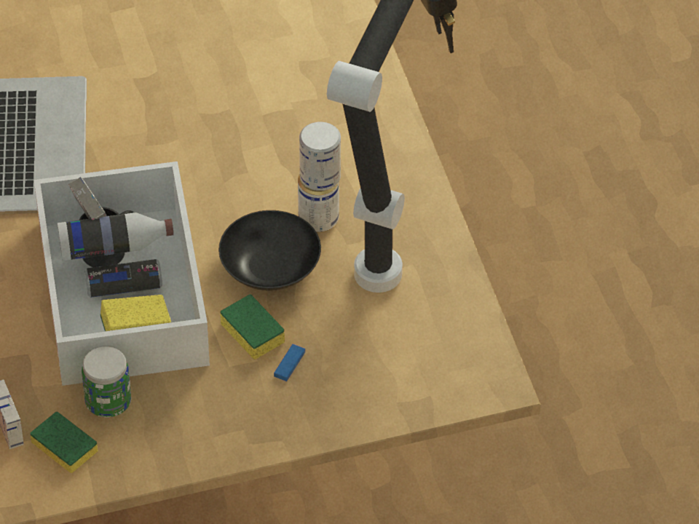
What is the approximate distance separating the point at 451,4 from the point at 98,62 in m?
0.828

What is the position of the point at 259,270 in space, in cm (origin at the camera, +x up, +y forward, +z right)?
(-1.5, 529.4, -16.2)

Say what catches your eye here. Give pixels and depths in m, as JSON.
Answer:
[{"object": "can", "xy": [320, 156], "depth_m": 5.199}]

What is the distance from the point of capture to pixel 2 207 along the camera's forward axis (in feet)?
17.651

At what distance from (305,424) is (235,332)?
224 millimetres

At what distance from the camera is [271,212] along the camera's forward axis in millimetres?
5327

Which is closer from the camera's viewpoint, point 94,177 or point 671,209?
point 94,177

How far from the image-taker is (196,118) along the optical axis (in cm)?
554.0

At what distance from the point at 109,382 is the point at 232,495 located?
92.4 cm

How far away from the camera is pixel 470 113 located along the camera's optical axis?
257.94 inches

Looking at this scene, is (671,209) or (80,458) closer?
(80,458)

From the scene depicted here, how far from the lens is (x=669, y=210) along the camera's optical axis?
6368 millimetres

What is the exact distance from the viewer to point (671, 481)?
19.364 ft

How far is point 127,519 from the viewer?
5.840 metres

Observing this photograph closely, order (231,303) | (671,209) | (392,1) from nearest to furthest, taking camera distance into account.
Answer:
(392,1), (231,303), (671,209)

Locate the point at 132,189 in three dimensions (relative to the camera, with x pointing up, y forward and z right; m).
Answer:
(0.131, 5.328, -0.394)

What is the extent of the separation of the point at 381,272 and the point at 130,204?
0.485m

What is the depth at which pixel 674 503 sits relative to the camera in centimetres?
586.8
